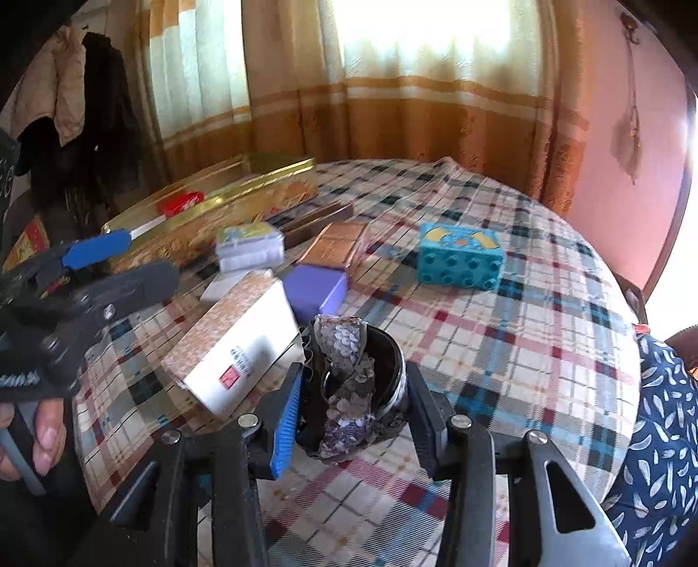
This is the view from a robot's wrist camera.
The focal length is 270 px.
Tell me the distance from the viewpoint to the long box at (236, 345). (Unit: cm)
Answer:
12.2cm
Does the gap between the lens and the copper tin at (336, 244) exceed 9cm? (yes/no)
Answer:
Yes
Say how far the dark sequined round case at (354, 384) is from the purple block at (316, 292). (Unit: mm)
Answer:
82mm
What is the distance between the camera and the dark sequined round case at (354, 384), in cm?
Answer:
9.9cm
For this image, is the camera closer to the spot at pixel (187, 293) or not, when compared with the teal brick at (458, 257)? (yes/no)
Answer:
No
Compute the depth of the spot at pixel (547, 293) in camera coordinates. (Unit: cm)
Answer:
16.8cm
